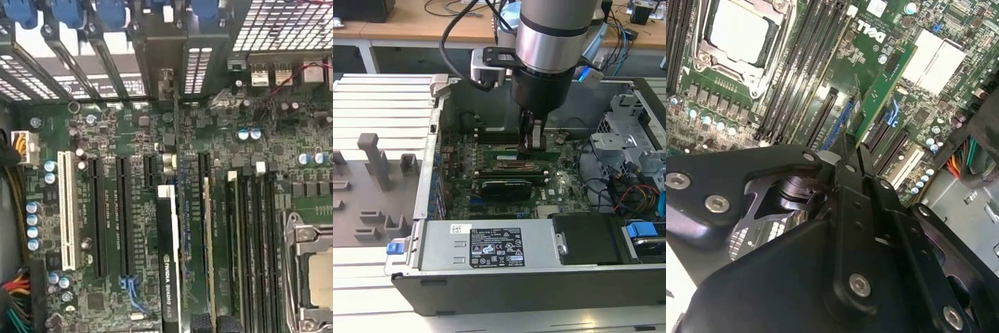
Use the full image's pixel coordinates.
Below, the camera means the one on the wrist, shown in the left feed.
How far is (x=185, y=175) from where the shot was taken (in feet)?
0.921

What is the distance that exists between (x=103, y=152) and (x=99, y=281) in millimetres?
97

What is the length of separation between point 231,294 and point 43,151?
17.8cm

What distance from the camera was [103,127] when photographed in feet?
0.936

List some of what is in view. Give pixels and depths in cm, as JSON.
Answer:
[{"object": "motherboard", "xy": [323, 148], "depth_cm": 28.0}]

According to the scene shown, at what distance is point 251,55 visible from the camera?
252 millimetres

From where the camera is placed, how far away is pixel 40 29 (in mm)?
179

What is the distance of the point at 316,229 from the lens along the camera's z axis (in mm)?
270

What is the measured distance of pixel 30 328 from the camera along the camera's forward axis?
0.820ft

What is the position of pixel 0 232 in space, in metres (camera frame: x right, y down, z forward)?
(-0.113, 0.045, 0.254)

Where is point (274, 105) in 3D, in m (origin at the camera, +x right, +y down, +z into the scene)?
(0.084, -0.047, 0.282)

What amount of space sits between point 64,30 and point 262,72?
14.9 centimetres

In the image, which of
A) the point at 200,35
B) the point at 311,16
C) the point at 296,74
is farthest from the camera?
the point at 296,74

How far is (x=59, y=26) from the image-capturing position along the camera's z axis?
17.7 centimetres

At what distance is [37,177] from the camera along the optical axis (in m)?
0.281

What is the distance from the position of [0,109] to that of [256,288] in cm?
22.6

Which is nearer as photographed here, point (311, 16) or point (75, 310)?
point (311, 16)

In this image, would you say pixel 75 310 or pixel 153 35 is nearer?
pixel 153 35
